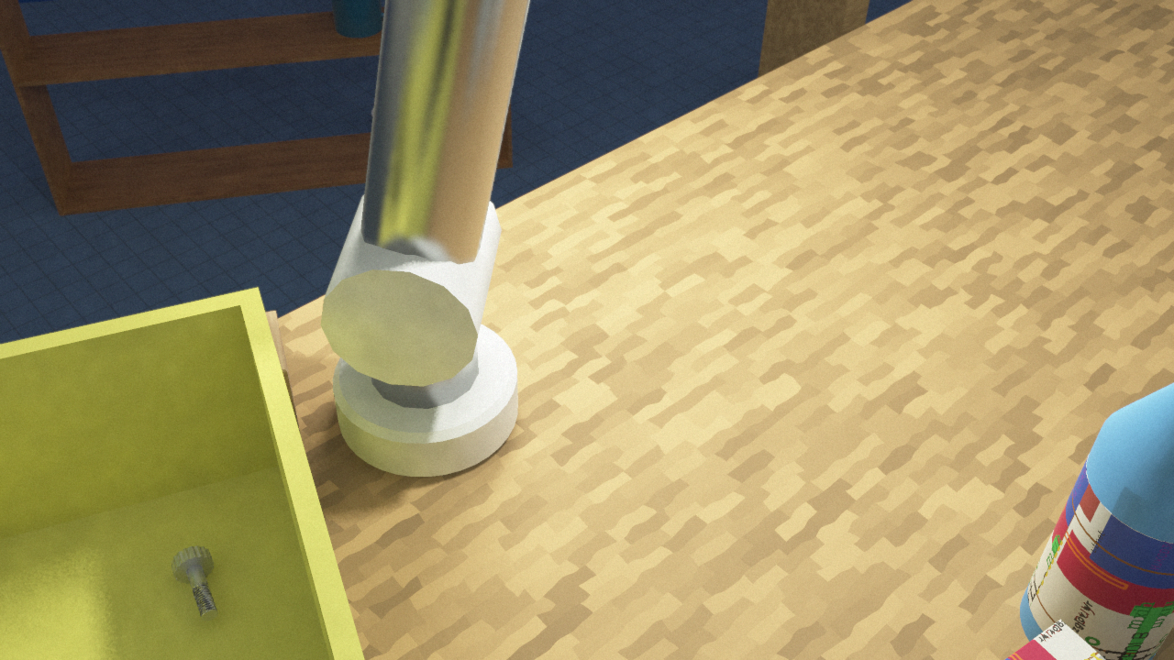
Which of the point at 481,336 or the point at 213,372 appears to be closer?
the point at 213,372

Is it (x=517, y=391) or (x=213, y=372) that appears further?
(x=517, y=391)

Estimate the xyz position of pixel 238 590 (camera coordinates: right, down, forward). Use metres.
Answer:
(-0.172, 0.129, 0.582)

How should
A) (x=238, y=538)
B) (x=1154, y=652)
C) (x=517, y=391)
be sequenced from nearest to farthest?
(x=1154, y=652) < (x=238, y=538) < (x=517, y=391)

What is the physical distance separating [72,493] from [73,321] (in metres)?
1.579

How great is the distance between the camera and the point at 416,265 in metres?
0.556

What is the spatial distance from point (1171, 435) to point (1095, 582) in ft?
0.279

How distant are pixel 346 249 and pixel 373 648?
0.195 m

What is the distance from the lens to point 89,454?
587 millimetres

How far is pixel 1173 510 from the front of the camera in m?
0.474

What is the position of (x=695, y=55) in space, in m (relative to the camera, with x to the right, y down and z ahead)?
(0.254, -0.642, 2.759)

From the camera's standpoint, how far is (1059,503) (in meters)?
0.638

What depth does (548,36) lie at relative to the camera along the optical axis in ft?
9.224

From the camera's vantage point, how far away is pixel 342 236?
7.332 feet

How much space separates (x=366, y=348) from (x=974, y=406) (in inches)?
13.93

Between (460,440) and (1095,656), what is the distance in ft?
1.047

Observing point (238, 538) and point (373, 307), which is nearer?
point (373, 307)

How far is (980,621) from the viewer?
0.582m

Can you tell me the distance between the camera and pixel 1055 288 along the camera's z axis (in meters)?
0.771

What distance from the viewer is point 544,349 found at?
71.8 cm

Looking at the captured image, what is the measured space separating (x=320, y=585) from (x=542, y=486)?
208 mm

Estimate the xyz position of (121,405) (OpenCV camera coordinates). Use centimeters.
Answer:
(-22.7, 3.7, 57.5)

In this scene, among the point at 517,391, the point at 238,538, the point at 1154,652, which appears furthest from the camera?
the point at 517,391
